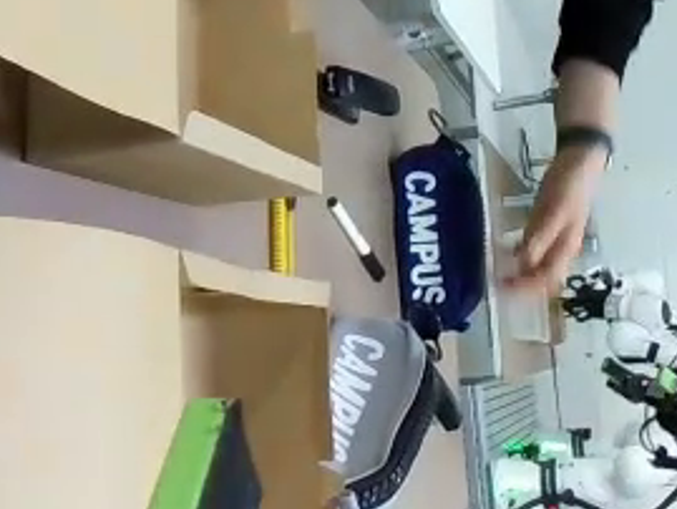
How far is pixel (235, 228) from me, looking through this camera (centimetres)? 63.7 centimetres or so.
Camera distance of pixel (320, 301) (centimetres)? Approximately 54.6 centimetres.
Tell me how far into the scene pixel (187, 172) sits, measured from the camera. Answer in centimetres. It's roughly 47.0 centimetres from the lens.
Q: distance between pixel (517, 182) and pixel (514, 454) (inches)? Just about 28.0 inches.
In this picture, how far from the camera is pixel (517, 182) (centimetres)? Roughly 235.7 centimetres.
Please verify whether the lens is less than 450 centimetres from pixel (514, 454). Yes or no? yes
